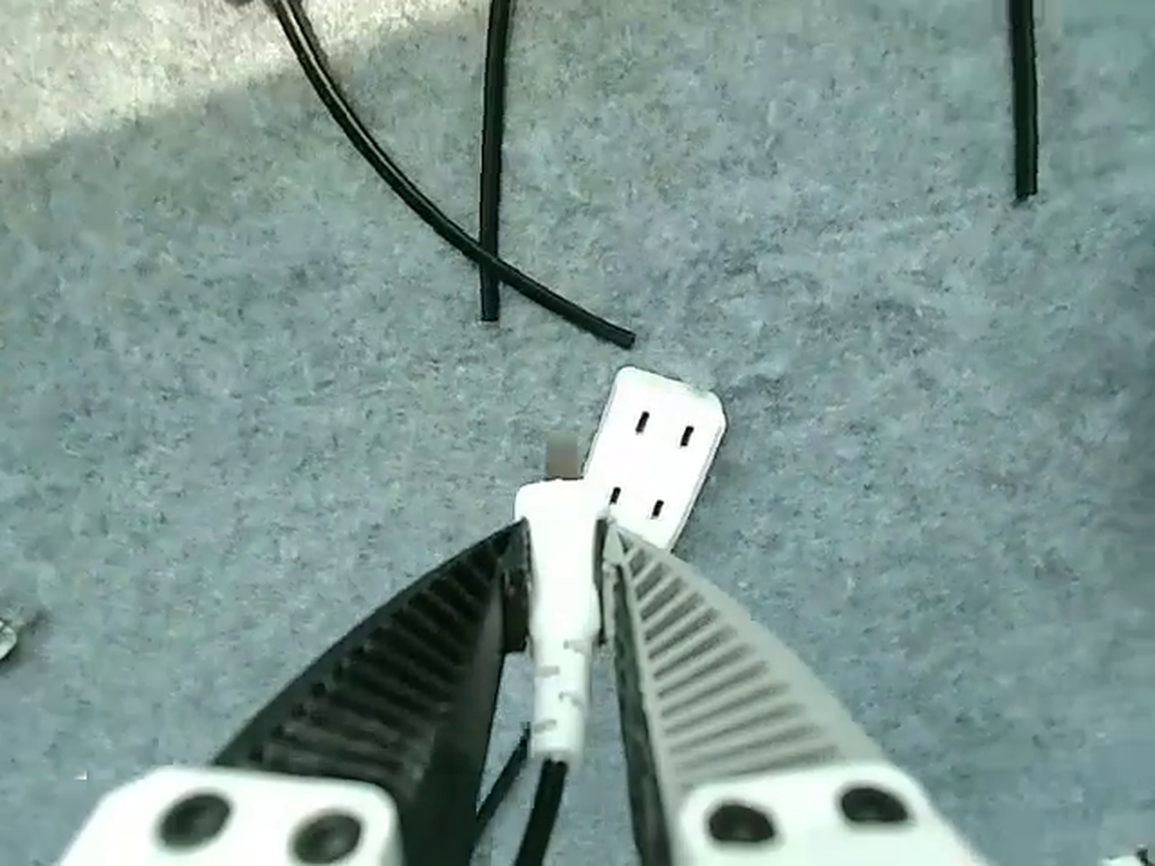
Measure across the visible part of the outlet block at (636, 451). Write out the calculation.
True size ≈ 3.1 cm
Edges: (595, 437), (707, 477)
Size in the image = √((707 - 595)² + (477 - 437)²) = 119 px
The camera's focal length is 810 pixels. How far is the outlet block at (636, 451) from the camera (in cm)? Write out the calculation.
Distance = focal length × true size / size in the image = 810 × 3.1 / 119 = 21.1 cm
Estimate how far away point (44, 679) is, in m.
0.254
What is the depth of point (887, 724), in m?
0.253
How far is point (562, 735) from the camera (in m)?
0.118
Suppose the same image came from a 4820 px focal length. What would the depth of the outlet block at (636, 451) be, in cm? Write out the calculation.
Distance = focal length × true size / size in the image = 4820 × 3.1 / 119 = 125.6 cm
